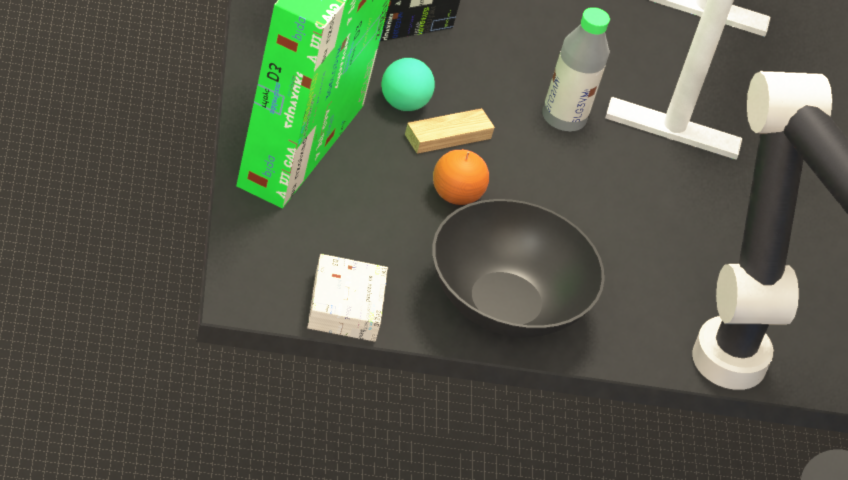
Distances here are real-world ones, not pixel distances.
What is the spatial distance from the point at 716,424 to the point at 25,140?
111.4 cm

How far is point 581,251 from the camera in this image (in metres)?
2.876

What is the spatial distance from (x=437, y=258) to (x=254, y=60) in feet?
1.260

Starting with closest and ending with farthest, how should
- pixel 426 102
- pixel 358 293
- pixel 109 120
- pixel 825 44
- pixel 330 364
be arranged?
1. pixel 358 293
2. pixel 426 102
3. pixel 825 44
4. pixel 330 364
5. pixel 109 120

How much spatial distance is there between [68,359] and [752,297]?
4.200ft

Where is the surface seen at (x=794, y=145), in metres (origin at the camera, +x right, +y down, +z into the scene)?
(0.376, -0.096, 2.701)

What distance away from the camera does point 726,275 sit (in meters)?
2.787

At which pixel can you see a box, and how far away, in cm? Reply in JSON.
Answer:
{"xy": [347, 297], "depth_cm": 278.4}

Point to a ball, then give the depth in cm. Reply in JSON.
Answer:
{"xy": [408, 84], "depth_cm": 300.5}

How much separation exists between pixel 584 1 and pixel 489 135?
0.982 ft

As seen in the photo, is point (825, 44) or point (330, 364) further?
point (330, 364)

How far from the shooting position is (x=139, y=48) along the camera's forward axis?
13.780ft

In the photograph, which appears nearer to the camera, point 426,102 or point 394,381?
point 426,102

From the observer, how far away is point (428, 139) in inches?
117.95

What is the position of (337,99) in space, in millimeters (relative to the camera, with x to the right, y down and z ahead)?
(-94, -153, 2908)

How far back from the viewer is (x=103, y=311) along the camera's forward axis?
149.54 inches

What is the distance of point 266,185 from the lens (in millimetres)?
2887

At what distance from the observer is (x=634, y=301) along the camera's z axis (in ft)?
9.537

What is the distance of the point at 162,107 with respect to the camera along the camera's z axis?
162.07 inches
